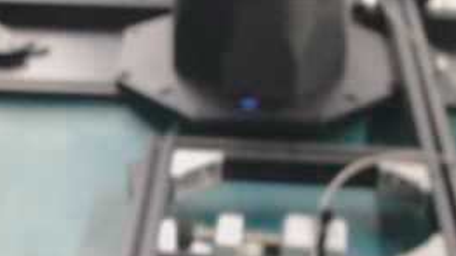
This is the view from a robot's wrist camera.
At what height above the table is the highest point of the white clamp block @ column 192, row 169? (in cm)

It reaches 2.7 cm.

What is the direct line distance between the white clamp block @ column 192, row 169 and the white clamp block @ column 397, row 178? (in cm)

~12.4 cm

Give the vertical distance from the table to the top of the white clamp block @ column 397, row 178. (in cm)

Its top is 2.7 cm up.

